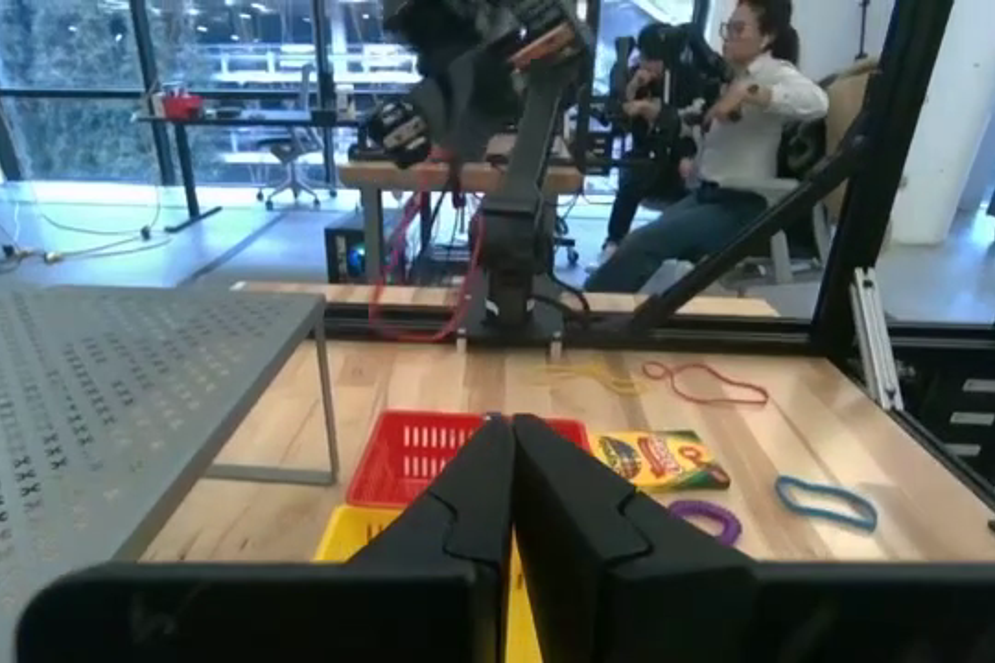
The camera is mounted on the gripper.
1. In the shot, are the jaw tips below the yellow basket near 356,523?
no
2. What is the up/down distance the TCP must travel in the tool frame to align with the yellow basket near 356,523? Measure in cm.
17.2 cm down
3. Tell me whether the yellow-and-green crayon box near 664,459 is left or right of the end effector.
right
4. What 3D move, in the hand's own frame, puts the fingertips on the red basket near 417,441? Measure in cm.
4.5 cm left, 17.6 cm down, 30.7 cm forward
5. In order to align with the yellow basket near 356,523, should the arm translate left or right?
left
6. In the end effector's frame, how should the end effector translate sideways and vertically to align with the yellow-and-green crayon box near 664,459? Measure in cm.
15.1 cm right, 19.9 cm down
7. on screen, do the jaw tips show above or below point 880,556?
above
